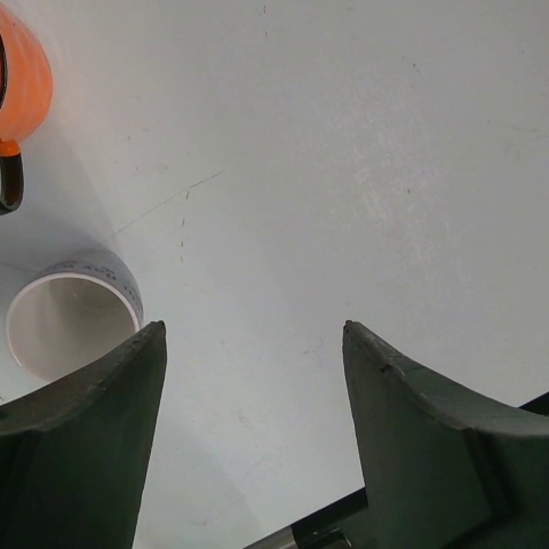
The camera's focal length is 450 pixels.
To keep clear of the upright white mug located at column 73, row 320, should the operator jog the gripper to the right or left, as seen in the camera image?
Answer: right
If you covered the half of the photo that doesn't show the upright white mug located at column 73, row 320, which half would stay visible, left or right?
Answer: left
